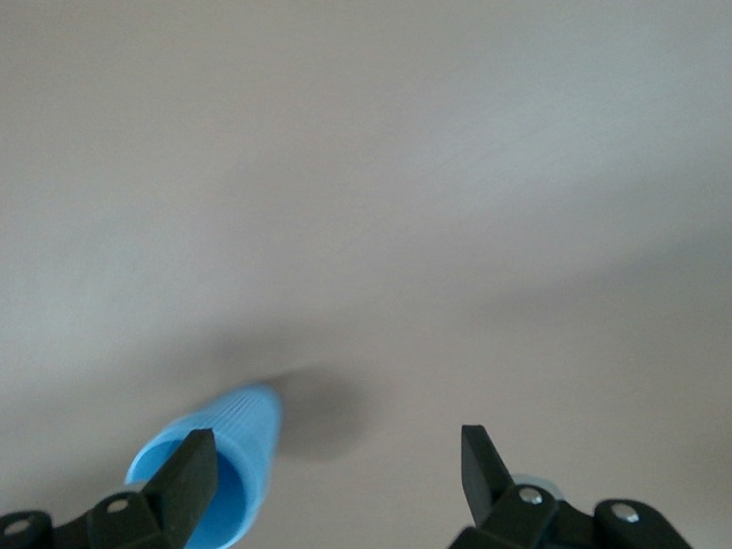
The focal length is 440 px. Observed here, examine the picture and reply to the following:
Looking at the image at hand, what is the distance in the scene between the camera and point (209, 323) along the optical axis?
1.337 feet

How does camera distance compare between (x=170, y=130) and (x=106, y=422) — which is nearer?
(x=170, y=130)

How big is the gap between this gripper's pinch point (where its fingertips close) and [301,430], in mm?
269

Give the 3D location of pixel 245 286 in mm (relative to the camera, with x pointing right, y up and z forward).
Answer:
(-112, -9, 403)

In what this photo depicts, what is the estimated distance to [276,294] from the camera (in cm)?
40.2

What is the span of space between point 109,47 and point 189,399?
0.33 m

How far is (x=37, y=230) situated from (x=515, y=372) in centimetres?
45.9

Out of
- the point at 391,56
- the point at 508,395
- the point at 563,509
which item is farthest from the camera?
the point at 508,395

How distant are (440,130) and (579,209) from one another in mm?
139

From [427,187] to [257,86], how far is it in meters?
0.17

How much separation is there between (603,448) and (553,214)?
0.22 meters

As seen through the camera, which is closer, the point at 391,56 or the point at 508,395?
the point at 391,56

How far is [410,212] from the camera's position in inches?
15.34

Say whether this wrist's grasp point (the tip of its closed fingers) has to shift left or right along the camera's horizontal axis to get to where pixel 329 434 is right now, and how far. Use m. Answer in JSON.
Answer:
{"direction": "left", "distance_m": 0.026}

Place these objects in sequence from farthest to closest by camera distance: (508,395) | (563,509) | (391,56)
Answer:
(508,395) > (391,56) > (563,509)

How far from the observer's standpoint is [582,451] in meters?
0.40

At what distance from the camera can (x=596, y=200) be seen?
382 millimetres

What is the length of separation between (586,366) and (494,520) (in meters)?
0.35

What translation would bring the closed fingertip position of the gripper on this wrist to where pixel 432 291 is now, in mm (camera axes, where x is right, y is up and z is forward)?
(68, 47, 232)

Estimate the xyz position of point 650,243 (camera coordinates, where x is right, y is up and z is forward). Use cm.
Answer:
(24.6, 2.9, 38.4)

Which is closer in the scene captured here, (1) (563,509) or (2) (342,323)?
(1) (563,509)

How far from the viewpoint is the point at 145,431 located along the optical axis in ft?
1.38

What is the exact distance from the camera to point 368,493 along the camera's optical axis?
41.7cm

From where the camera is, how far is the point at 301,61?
381 mm

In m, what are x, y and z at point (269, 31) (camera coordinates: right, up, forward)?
(-0.086, 0.211, 0.379)

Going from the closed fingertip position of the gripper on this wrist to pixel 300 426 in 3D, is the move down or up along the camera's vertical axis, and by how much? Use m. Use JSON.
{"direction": "down", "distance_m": 0.081}

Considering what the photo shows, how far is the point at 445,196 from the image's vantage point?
387 mm
